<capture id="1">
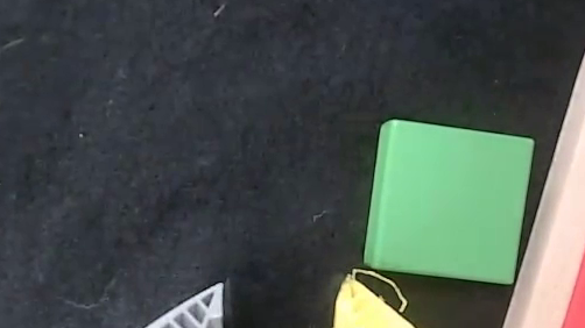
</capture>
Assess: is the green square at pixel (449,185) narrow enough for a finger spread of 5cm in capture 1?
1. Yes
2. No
1. Yes
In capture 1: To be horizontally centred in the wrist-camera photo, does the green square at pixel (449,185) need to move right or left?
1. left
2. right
1. left
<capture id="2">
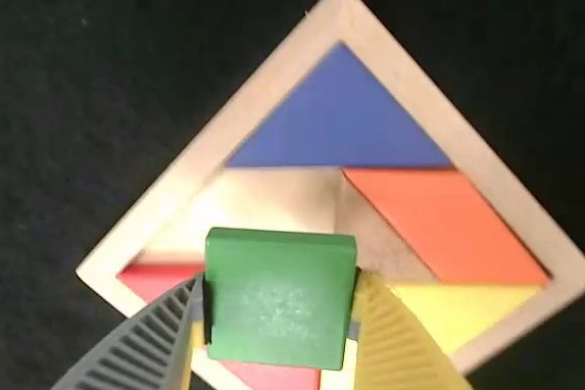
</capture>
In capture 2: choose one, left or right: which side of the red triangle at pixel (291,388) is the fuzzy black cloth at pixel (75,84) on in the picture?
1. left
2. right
1. left
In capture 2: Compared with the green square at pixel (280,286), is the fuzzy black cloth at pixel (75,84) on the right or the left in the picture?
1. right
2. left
2. left
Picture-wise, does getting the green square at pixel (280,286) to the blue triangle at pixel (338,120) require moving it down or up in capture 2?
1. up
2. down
1. up
